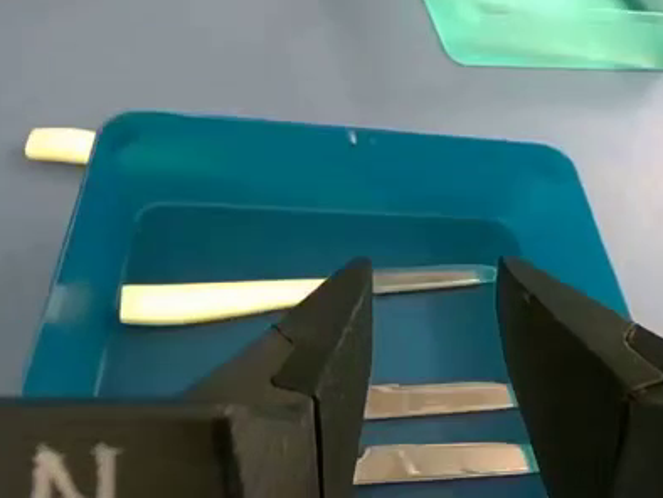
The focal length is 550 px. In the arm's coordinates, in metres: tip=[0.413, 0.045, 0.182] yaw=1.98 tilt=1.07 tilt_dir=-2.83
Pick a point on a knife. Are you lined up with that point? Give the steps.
Knife: at (165, 303)
Going straight down, the gripper lands at: (348, 491)
Offset right in the image: about -0.097 m
Offset up in the image: about 0.076 m
Image right, in the arm's axes = (cos(yaw), sin(yaw)) = (cos(1.98), sin(1.98)) = (-0.398, 0.917)
Image up, in the arm's axes = (-sin(yaw), cos(yaw)) = (-0.917, -0.398)
Move = offset right * image right + offset up * image up = -0.097 * (-0.398, 0.917) + 0.076 * (-0.917, -0.398) = (-0.031, -0.119) m
New position = tip + move = (0.413, 0.045) + (-0.031, -0.119) = (0.382, -0.074) m
Length of the move = sqrt((-0.031)^2 + (-0.119)^2) = 0.123 m
Lined up (within 0.02 m)? 0.123 >= 0.02, so no
